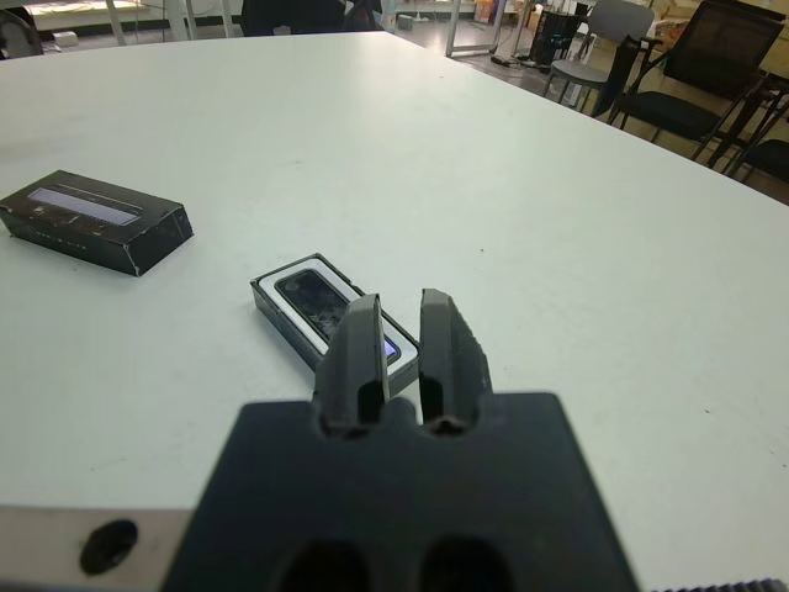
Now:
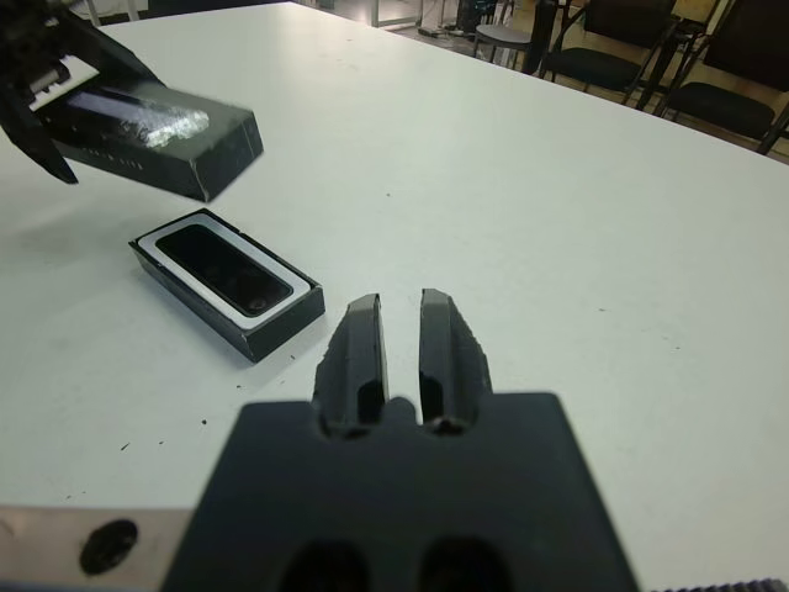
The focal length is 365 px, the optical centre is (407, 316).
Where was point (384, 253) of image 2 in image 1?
[478, 314]
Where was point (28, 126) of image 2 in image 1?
moved
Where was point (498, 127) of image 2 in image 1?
[590, 185]
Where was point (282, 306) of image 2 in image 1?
[394, 369]
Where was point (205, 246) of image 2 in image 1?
[317, 292]
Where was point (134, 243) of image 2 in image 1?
[256, 283]
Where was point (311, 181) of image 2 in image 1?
[407, 227]
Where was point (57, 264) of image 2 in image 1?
[174, 287]
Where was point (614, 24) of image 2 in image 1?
[696, 72]
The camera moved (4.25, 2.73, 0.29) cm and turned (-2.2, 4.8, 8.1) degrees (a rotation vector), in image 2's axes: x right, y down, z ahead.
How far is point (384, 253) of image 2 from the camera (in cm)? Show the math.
Same point in image 1: (478, 314)
Lens distortion: small
Corrected for the turn = (478, 314) rotated by (2.2, -4.8, -8.1) degrees = (445, 292)
Shift in x = 445 - 384 = 61 px
Pixels from centre = 445 - 407 = 38 px
Depth = (focal length * move right - pixels from centre * move ahead) / shift = (365 * 4.25 - 38 * 0.29) / 61 = (1551.25 - 11.02) / 61 = 1540.23 / 61 = 25.2 cm
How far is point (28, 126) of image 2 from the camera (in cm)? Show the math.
Same point in image 1: it moved, so can't triangulate
Estimated depth: about 18.6 cm
